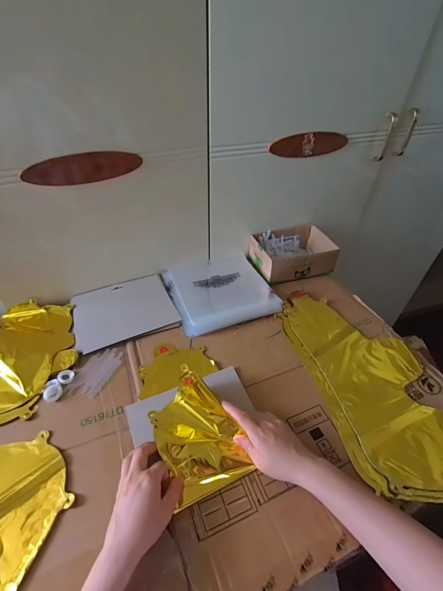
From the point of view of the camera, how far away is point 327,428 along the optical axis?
0.473 m

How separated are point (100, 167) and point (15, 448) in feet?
1.549

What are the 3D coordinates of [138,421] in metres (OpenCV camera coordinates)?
(-0.130, 0.198, 0.466)

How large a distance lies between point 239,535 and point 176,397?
200 mm

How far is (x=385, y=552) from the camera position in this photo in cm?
33.5

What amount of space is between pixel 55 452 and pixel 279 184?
674 millimetres

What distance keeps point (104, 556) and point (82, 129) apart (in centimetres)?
116.5

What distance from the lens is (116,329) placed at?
59.9 cm

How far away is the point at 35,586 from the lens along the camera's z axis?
12.97 inches

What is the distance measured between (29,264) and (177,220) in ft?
1.392

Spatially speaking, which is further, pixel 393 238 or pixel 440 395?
pixel 393 238

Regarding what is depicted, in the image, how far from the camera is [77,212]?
0.853m

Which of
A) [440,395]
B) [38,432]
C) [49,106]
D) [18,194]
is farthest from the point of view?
[49,106]

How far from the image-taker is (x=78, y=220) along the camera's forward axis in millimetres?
860

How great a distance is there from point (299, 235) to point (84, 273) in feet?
2.063

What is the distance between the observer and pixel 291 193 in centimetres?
74.3

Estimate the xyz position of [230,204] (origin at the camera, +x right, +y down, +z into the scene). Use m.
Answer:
(0.022, -0.213, 0.699)

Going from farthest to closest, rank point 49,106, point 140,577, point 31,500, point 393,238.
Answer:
point 393,238 > point 49,106 > point 31,500 > point 140,577

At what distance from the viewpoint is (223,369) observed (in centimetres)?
53.6

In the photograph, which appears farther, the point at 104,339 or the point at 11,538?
the point at 104,339

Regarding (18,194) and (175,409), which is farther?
(18,194)

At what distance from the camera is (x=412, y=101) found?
2.240 feet

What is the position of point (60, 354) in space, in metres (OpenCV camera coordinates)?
(-0.297, 0.109, 0.547)
